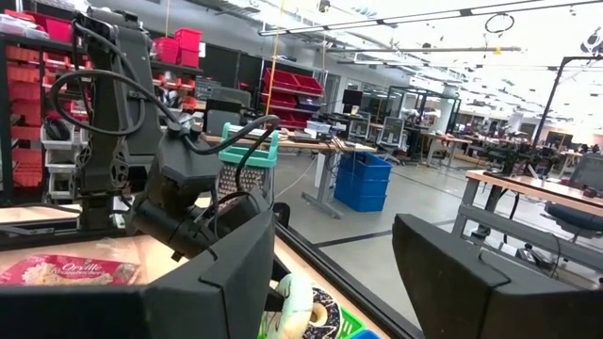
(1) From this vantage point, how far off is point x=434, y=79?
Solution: Somewhere near 5.62m.
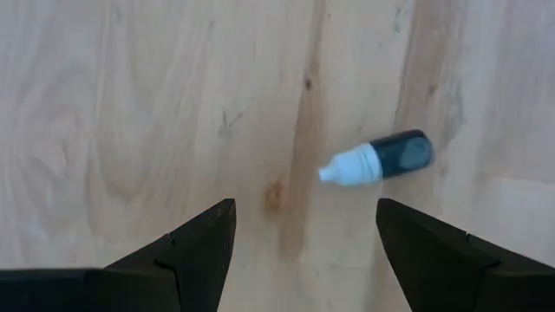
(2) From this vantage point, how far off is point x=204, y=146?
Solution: Somewhere near 0.14m.
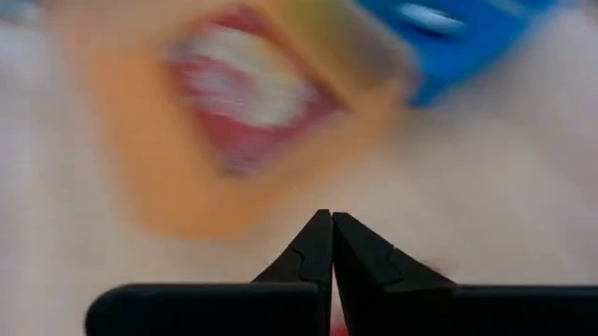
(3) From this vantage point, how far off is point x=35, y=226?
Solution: Somewhere near 0.24m.
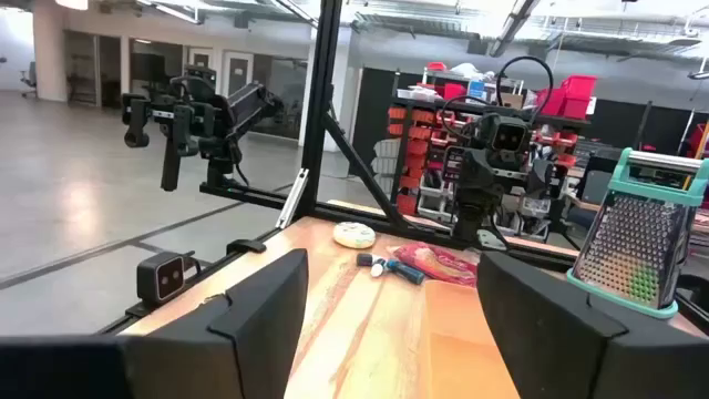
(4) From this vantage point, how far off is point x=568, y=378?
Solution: Somewhere near 0.07m.
